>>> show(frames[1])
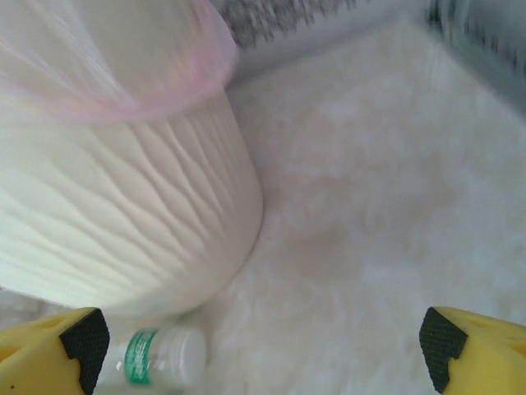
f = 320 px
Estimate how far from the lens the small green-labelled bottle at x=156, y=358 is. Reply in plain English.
The z-distance from the camera to the small green-labelled bottle at x=156, y=358 is 0.228 m.
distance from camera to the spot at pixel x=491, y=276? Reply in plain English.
The spot at pixel x=491, y=276 sits 0.236 m from the camera.
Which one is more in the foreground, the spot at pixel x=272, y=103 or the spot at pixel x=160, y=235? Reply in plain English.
Comparing the spot at pixel x=272, y=103 with the spot at pixel x=160, y=235, the nearer to the camera is the spot at pixel x=160, y=235.
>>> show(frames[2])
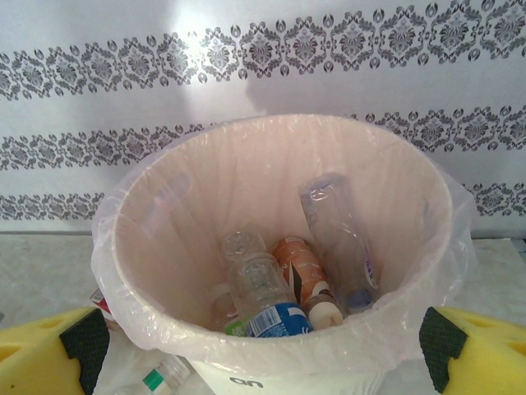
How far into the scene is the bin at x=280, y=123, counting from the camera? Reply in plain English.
The z-distance from the camera to the bin at x=280, y=123 is 0.360 m.
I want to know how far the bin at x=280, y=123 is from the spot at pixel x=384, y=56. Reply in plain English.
A straight line from the bin at x=280, y=123 to the spot at pixel x=384, y=56 would be 0.180 m long.
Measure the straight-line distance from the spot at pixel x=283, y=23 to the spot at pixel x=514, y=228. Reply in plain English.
A straight line from the spot at pixel x=283, y=23 to the spot at pixel x=514, y=228 would be 0.523 m long.
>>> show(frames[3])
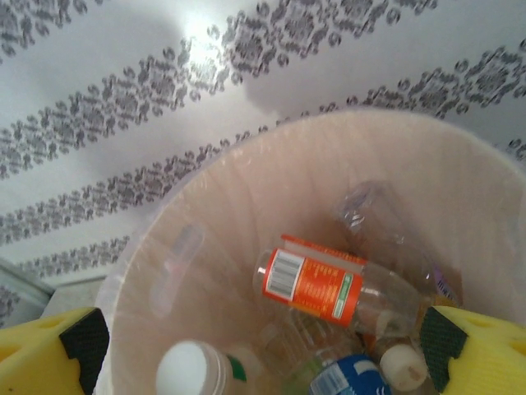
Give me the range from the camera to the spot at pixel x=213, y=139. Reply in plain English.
Relative to the camera, the spot at pixel x=213, y=139 sits at a depth of 0.451 m.
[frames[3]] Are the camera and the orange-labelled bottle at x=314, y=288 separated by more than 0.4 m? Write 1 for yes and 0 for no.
0
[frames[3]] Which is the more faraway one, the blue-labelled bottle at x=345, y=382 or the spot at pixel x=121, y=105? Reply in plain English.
Comparing the blue-labelled bottle at x=345, y=382 with the spot at pixel x=121, y=105, the object at greater depth is the spot at pixel x=121, y=105.
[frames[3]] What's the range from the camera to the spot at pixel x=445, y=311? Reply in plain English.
The spot at pixel x=445, y=311 is at a depth of 0.085 m.
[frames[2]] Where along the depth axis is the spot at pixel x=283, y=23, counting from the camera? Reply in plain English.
From where the picture was taken, the spot at pixel x=283, y=23 is about 0.406 m away.
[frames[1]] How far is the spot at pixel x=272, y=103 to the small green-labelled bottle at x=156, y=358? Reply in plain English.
The direct distance between the spot at pixel x=272, y=103 and the small green-labelled bottle at x=156, y=358 works out to 0.320 m.
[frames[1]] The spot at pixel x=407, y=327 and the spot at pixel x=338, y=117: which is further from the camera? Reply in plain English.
Between the spot at pixel x=407, y=327 and the spot at pixel x=338, y=117, the object deeper in the scene is the spot at pixel x=338, y=117.
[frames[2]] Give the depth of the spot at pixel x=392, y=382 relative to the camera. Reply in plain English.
The camera depth at the spot at pixel x=392, y=382 is 0.407 m.
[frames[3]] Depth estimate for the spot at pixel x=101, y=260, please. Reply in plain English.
Looking through the camera, the spot at pixel x=101, y=260 is about 0.708 m away.
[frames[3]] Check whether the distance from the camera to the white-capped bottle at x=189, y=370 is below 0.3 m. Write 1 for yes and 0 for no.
1
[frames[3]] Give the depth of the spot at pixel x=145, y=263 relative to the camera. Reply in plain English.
The photo places the spot at pixel x=145, y=263 at a depth of 0.256 m.
